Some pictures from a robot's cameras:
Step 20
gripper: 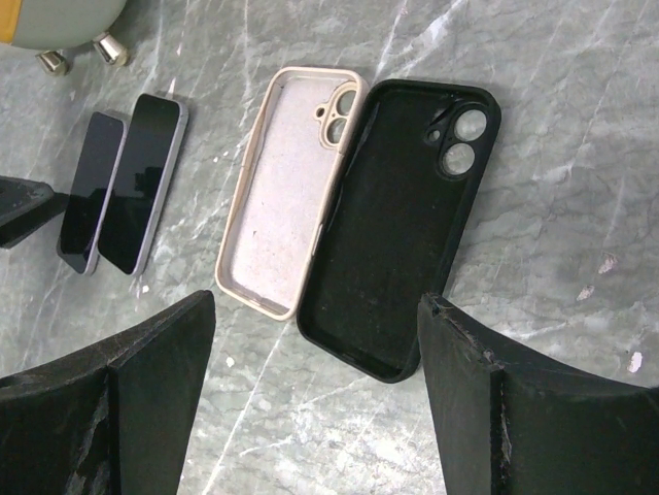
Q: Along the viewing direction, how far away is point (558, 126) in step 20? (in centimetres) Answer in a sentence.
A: The estimated depth of point (558, 126) in step 20 from the camera is 19.9cm.
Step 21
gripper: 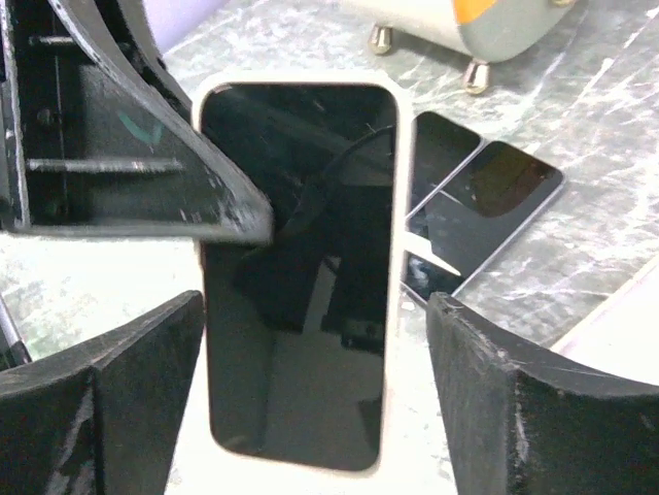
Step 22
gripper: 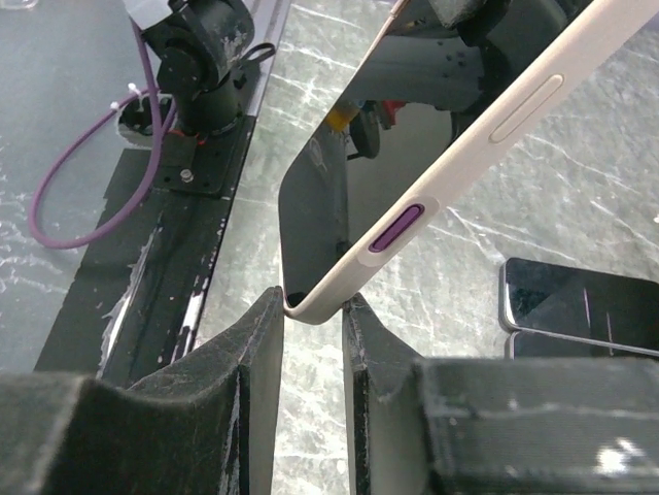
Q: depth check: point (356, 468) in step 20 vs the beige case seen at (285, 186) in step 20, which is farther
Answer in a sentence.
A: Of point (356, 468) in step 20 and the beige case seen at (285, 186) in step 20, the more distant from the viewpoint is the beige case seen at (285, 186) in step 20.
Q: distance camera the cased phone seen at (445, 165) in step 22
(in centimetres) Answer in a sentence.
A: Along the camera's viewing axis, the cased phone seen at (445, 165) in step 22 is 10.2cm out.
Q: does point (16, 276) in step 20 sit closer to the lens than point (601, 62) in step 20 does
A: No
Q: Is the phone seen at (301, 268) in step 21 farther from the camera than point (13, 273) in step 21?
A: No
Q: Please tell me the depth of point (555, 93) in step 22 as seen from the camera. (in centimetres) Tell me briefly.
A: From the lens, point (555, 93) in step 22 is about 9.1cm away.
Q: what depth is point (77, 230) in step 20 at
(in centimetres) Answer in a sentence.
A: The z-distance from the camera to point (77, 230) in step 20 is 42.0cm.
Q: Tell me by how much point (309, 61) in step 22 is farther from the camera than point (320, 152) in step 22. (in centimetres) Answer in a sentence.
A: Taking point (320, 152) in step 22 as the reference, point (309, 61) in step 22 is farther away by 39.2cm.
